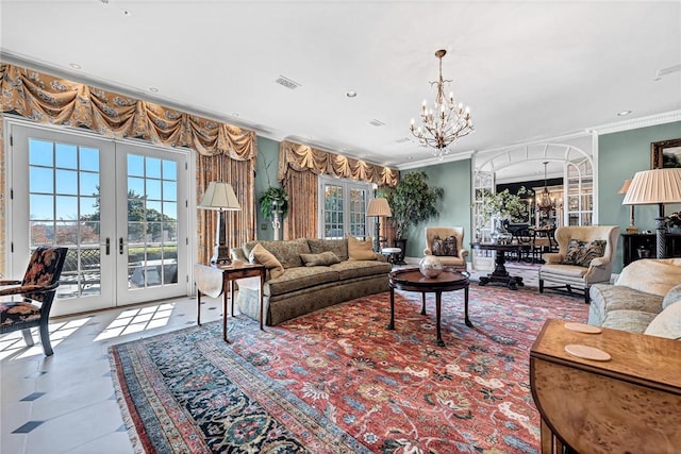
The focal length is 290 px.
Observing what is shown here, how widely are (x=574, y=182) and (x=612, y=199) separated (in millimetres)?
1444

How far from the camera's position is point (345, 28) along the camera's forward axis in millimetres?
2473

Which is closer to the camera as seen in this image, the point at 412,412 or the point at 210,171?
the point at 412,412

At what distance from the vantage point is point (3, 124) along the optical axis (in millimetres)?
2904

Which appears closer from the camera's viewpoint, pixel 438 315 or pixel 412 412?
pixel 412 412

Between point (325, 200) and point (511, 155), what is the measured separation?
4.67m

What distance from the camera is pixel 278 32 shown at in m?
2.53

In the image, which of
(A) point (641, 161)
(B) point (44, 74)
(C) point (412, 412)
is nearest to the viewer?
(C) point (412, 412)

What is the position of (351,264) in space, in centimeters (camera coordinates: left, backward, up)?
(-16, -418, -55)

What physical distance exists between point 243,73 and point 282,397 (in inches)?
127

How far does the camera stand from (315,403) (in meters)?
1.69

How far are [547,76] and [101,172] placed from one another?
17.9ft

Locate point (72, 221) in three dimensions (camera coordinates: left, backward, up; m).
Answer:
(3.14, -3.34, 0.06)

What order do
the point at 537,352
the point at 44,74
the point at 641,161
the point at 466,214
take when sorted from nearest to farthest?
1. the point at 537,352
2. the point at 44,74
3. the point at 641,161
4. the point at 466,214

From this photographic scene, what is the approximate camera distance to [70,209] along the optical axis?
3.33 metres

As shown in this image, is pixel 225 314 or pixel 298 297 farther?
pixel 298 297

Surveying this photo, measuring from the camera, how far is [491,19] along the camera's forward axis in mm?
2361

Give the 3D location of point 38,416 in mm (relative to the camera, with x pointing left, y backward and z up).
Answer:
(1689, -1597, -1060)

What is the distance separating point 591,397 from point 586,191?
6968mm

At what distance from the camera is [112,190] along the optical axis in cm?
358

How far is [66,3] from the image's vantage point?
2178 mm

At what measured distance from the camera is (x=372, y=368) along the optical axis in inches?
82.0

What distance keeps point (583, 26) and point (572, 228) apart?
311 cm
